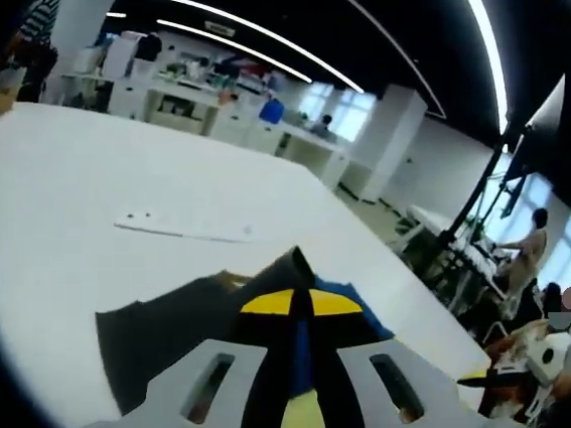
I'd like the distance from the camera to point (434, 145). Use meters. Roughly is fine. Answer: about 3.61 meters
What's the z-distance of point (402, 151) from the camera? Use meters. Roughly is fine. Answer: about 3.79 meters
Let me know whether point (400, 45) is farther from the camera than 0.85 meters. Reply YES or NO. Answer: YES
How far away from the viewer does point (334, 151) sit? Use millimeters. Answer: about 2809 millimeters
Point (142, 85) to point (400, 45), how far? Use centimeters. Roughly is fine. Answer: about 334 centimeters
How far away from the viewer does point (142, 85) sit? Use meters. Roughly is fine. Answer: about 1.42 meters
